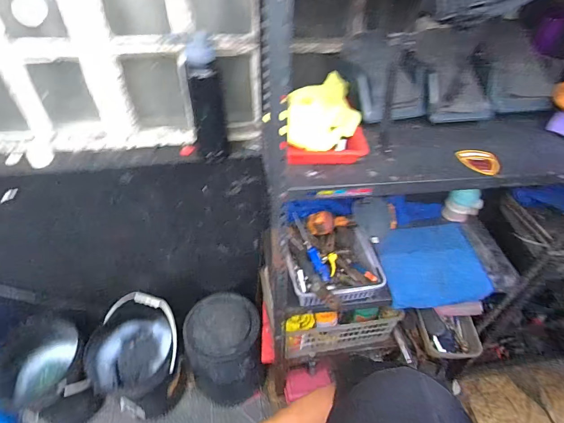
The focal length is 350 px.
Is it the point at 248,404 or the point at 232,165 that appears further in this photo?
the point at 248,404

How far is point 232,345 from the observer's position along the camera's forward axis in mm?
1216

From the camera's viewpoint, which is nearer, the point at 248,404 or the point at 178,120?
the point at 178,120

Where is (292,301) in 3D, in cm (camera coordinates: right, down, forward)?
(2.4, 21.8, 85.0)

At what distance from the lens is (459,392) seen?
145.1cm

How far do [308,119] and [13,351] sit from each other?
1400 mm

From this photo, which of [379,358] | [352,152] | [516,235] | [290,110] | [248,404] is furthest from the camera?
[248,404]

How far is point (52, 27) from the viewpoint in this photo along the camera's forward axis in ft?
2.36

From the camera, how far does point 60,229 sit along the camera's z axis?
3.356 ft

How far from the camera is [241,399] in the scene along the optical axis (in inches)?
55.52

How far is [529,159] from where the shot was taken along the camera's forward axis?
2.756 feet

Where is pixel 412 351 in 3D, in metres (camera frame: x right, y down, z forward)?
(0.432, 0.462, 1.161)

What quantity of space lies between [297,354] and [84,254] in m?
0.75

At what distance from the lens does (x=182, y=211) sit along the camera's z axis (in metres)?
1.02

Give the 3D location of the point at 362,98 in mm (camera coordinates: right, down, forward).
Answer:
(163, -231, 715)

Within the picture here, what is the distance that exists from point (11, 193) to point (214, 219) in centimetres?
51.2

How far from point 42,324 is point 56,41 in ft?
3.50

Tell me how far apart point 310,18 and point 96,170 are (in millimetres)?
630

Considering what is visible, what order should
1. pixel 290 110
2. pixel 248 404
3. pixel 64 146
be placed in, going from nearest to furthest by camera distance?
pixel 290 110 < pixel 64 146 < pixel 248 404

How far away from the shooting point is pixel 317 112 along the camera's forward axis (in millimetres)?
714

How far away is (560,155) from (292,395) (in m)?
1.09

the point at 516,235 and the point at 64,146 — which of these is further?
the point at 516,235

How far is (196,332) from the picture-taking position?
4.013 ft
